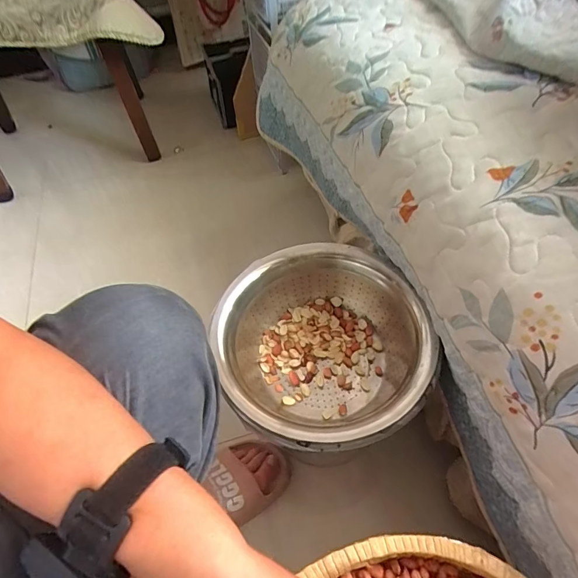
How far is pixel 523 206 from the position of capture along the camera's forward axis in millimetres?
347

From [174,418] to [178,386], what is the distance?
0.083 ft

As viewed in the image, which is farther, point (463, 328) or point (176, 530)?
point (463, 328)

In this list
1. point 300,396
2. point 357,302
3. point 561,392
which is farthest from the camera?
point 357,302

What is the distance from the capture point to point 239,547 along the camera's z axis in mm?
217

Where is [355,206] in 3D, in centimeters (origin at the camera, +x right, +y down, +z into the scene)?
(9.2, -11.3, 55.9)

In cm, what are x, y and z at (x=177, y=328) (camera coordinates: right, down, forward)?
(-8.9, 3.2, 32.4)

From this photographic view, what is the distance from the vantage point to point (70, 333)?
0.301 metres

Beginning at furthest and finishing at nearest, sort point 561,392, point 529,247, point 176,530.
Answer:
1. point 529,247
2. point 561,392
3. point 176,530

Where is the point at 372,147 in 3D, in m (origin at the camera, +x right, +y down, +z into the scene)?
(0.099, -0.168, 0.479)

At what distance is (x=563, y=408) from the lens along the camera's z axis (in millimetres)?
293

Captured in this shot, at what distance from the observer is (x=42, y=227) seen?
3.601 ft

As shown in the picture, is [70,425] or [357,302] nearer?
[70,425]

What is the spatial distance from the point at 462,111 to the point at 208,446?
43.3cm

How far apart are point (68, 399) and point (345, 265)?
1.265 feet

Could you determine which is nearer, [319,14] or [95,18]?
[319,14]

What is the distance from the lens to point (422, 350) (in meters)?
0.447

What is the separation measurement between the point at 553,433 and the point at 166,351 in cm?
29.8

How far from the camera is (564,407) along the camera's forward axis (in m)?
0.292

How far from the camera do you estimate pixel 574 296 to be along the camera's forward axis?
298mm

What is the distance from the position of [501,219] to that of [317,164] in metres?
0.372

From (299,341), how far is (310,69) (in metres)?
0.396

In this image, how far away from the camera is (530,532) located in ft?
1.149
